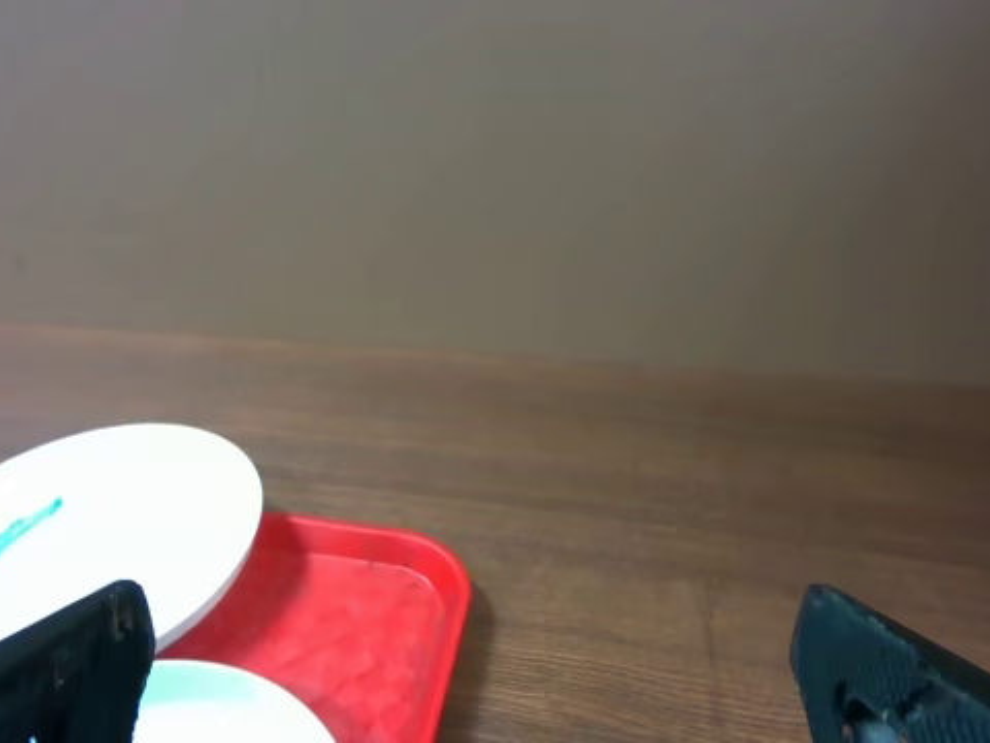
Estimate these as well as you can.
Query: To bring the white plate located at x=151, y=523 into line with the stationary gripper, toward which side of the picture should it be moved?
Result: Right.
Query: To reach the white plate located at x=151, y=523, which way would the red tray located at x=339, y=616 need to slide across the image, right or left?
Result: Left.
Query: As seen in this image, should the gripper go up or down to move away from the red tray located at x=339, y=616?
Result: Up.
